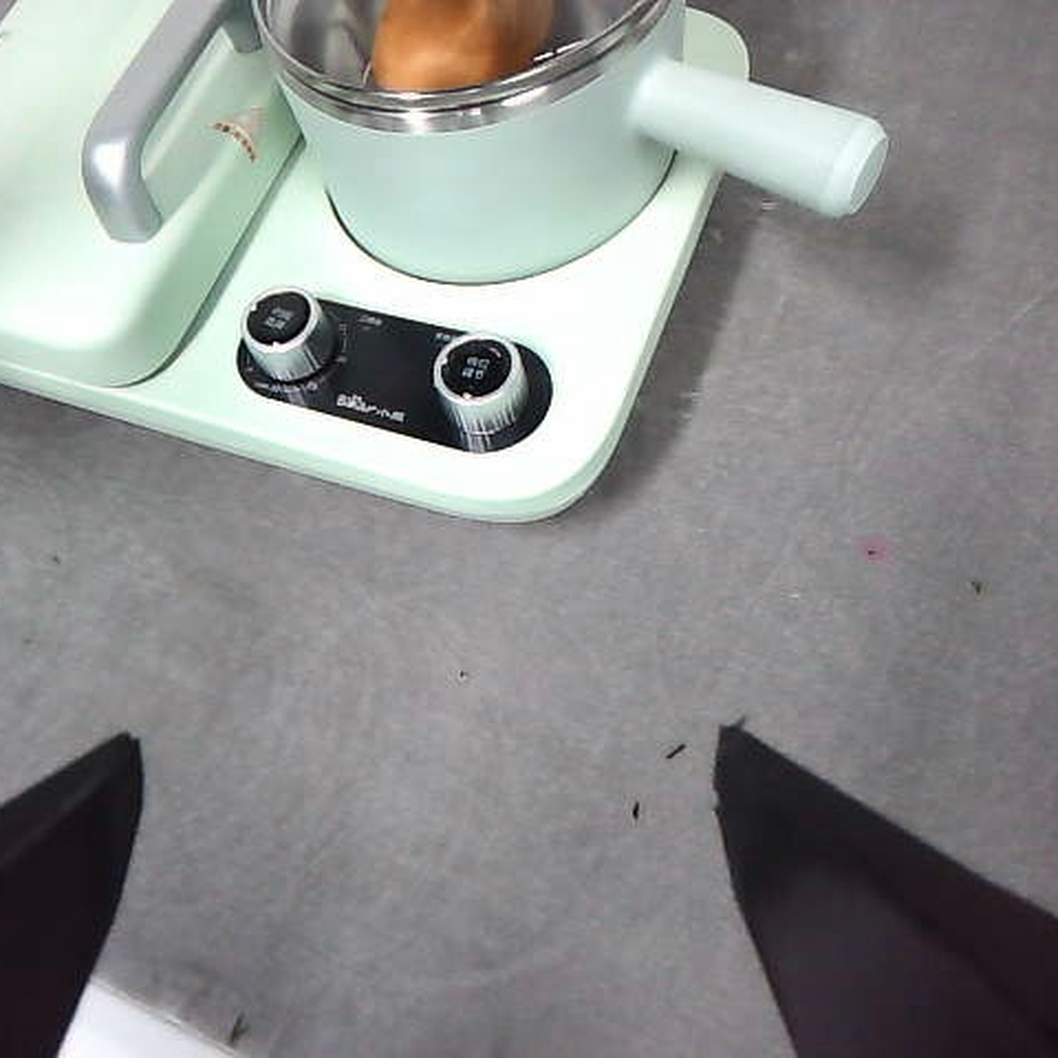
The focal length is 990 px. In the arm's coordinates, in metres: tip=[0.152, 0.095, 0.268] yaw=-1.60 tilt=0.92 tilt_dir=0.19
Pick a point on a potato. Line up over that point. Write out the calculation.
Potato: at (450, 40)
Where the gripper would land: (627, 973)
Error right in the picture ≈ -0.020 m
Error up in the picture ≈ 0.290 m
Picture right, in the arm's axes = (cos(yaw), sin(yaw)) = (cos(-1.60), sin(-1.60)) = (-0.029, -1.000)
Picture up, in the arm's axes = (-sin(yaw), cos(yaw)) = (1.000, -0.029)
Move = error right * picture right + error up * picture up = -0.020 * (-0.029, -1.000) + 0.290 * (1.000, -0.029) = (0.291, 0.012) m
Target = tip + move = (0.152, 0.095) + (0.291, 0.012) = (0.443, 0.107) m
Length of the move = sqrt(0.291^2 + 0.012^2) = 0.291 m
Lined up before the move (within 0.02 m)? 0.291 >= 0.02, so no
